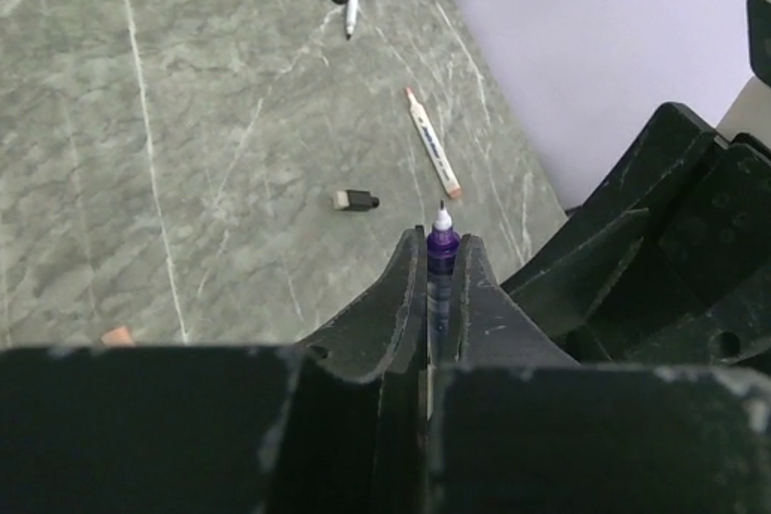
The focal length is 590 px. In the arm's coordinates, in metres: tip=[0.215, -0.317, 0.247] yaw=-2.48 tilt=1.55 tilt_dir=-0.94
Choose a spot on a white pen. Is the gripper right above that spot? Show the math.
White pen: at (420, 117)
Spot straight below the gripper: (75, 405)
Offset right in the picture ≈ 0.181 m
Offset up in the picture ≈ 0.303 m
Picture right, in the arm's axes = (cos(yaw), sin(yaw)) = (cos(-2.48), sin(-2.48)) = (-0.789, -0.614)
Picture up, in the arm's axes = (-sin(yaw), cos(yaw)) = (0.614, -0.789)
Move = offset right × picture right + offset up × picture up = 0.181 × (-0.789, -0.614) + 0.303 × (0.614, -0.789) = (0.043, -0.350) m
Goal = tip + move = (0.215, -0.317) + (0.043, -0.350) = (0.258, -0.667) m
Distance to move = √(0.043² + (-0.350)²) = 0.353 m
Lined up (within 0.02 m)? 0.353 ≥ 0.02, so no
